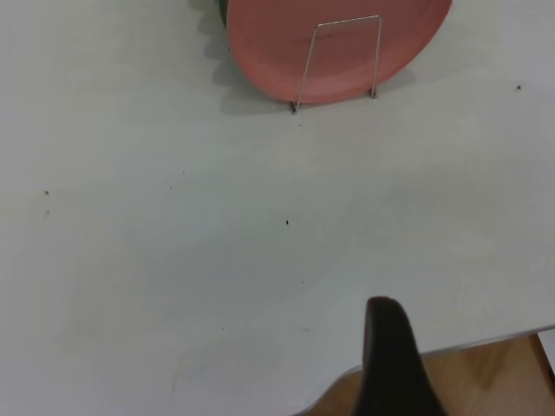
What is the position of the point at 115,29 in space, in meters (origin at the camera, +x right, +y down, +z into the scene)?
(-0.180, -0.199, 0.577)

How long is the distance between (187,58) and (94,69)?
3.77 inches

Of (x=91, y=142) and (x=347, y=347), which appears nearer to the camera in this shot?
(x=347, y=347)

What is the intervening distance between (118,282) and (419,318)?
0.250 meters

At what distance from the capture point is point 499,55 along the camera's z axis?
1.872ft

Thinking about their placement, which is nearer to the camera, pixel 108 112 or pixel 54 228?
pixel 54 228

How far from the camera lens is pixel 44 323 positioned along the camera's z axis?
429 millimetres

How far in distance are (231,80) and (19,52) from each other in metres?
0.224

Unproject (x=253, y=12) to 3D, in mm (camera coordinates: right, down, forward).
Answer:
(-25, -166, 440)

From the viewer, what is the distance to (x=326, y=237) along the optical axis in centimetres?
46.8

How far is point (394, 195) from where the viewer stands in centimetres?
48.9

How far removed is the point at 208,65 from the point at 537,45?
0.353 meters

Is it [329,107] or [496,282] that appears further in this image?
[329,107]

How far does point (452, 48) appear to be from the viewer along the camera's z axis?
57.3 centimetres

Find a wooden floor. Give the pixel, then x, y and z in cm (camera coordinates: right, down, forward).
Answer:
(486, 377), at (15.8, 12.7, 41.7)

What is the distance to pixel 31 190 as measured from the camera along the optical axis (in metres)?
0.484

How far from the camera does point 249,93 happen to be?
541 mm

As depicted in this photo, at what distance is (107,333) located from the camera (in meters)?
0.426
